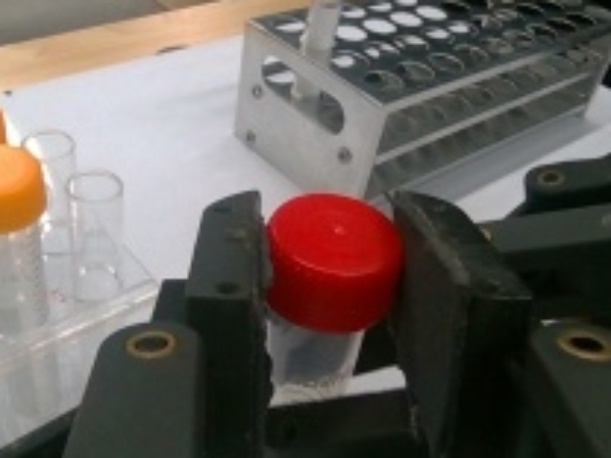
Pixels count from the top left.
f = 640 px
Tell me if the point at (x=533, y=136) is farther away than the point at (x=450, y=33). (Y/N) Y
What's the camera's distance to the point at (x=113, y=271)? 7.6 inches
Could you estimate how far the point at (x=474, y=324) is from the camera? 3.0 inches
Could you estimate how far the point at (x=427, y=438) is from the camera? 3.6 inches
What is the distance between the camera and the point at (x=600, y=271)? 4.7 inches
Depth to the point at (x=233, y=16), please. 22.6 inches
